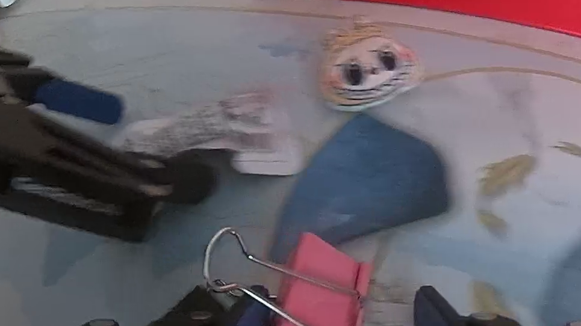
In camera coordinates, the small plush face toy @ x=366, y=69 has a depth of 212 mm.
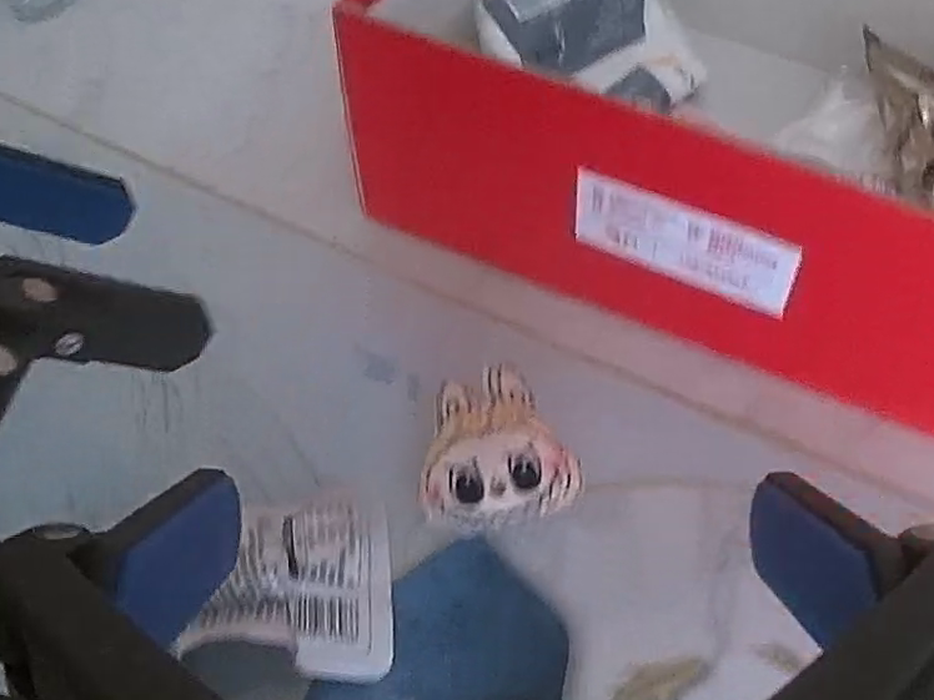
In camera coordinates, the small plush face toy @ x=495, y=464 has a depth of 290 mm.
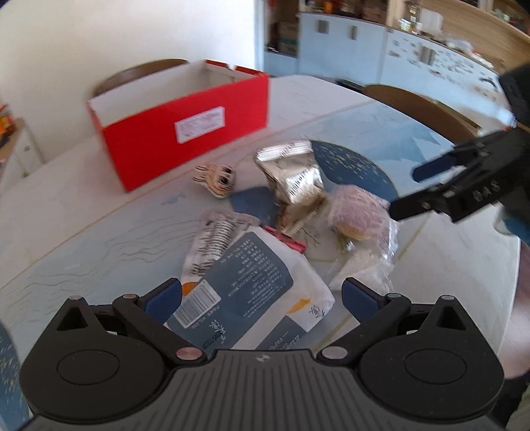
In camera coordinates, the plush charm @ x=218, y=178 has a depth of 299 mm.
